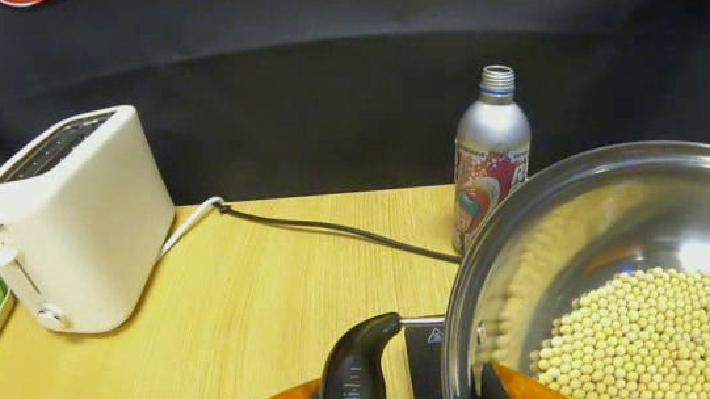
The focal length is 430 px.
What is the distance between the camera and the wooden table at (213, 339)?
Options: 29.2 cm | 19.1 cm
29.2 cm
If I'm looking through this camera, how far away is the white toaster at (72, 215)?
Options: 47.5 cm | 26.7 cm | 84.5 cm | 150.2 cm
26.7 cm
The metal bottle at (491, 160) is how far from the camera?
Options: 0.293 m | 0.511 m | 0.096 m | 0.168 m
0.293 m
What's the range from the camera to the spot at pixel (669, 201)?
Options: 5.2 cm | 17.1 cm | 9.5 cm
17.1 cm
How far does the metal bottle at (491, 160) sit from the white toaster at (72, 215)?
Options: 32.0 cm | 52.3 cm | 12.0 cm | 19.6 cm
32.0 cm
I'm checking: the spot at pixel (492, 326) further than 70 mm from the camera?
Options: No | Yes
Yes
